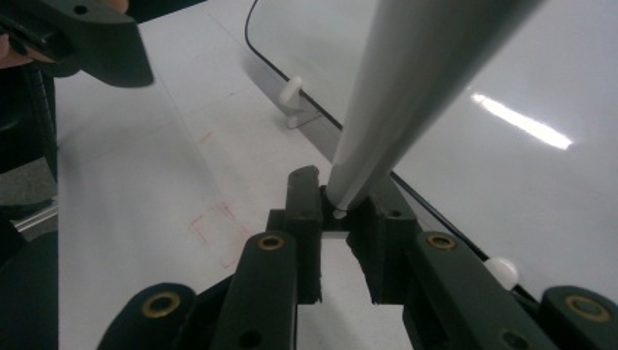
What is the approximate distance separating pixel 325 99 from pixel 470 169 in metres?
0.103

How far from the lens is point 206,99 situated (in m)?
0.295

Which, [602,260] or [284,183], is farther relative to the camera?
[284,183]

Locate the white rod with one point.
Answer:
(408, 88)

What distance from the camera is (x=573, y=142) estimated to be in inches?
4.71

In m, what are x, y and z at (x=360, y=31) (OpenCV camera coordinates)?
(0.033, -0.091, 0.201)

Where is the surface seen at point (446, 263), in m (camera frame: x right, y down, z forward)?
(0.028, 0.018, 0.064)

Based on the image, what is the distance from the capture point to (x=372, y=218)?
8.2 cm

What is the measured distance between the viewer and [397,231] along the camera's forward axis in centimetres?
7.6

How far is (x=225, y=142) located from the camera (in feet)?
0.833

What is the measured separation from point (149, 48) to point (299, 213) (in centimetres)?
38.9

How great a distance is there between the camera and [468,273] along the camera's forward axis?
61 millimetres

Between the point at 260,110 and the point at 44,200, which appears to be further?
the point at 44,200

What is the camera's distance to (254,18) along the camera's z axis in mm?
288

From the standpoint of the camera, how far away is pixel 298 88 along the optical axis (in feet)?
0.740

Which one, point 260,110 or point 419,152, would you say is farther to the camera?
point 260,110

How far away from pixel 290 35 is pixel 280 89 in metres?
0.052
